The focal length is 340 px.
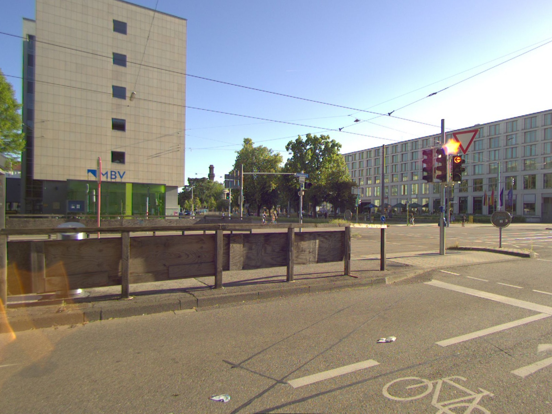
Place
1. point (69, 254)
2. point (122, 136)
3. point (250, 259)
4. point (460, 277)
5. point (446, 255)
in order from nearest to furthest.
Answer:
point (69, 254), point (250, 259), point (460, 277), point (446, 255), point (122, 136)

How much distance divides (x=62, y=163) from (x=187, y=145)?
12032mm

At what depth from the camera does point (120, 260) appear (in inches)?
201

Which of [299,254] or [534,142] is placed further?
[534,142]

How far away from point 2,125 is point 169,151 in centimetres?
1490

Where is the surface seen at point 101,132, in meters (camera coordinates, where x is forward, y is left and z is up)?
(35.68, 17.94, 7.35)

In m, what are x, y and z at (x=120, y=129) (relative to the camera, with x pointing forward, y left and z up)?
(36.50, 16.40, 7.80)

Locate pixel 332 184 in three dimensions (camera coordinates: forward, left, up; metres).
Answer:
(58.69, -9.88, 3.69)

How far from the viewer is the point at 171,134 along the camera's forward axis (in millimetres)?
39014

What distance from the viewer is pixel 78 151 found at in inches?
1366

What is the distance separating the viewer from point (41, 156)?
109ft

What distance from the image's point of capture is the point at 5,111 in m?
28.2

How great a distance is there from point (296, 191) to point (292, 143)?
38.4ft

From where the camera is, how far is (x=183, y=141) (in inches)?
1559

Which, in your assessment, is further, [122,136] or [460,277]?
[122,136]

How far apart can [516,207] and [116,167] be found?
80619 mm

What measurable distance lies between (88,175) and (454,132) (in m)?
34.6

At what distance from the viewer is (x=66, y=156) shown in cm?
3424

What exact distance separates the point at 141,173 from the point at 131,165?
127 centimetres

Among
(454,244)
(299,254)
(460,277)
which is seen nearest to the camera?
(299,254)

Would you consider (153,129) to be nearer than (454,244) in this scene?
No

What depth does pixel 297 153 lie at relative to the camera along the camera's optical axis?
66.6 meters

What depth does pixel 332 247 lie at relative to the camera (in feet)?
23.2
